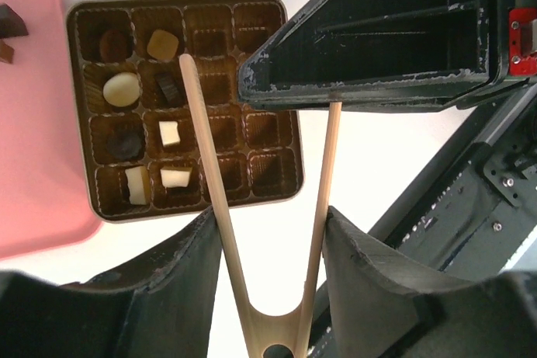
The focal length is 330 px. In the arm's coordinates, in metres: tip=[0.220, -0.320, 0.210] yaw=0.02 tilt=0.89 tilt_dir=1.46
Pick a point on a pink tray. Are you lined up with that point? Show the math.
Pink tray: at (18, 212)
Where the gripper would land if it went straight down: (247, 193)
Offset right in the image ≈ -0.212 m
Offset up in the image ≈ -0.018 m
Image right, in the arm's axes = (cos(yaw), sin(yaw)) = (cos(0.02), sin(0.02)) = (1.000, 0.020)
Image up, in the arm's axes = (-sin(yaw), cos(yaw)) = (-0.020, 1.000)
Move = offset right × image right + offset up × image up = -0.212 × (1.000, 0.020) + (-0.018) × (-0.020, 1.000) = (-0.212, -0.022) m
Target = tip + move = (0.220, -0.320) + (-0.212, -0.022) = (0.008, -0.342) m
Distance to move = √((-0.212)² + (-0.022)²) = 0.213 m
Lined up (within 0.02 m)? 0.213 ≥ 0.02, so no
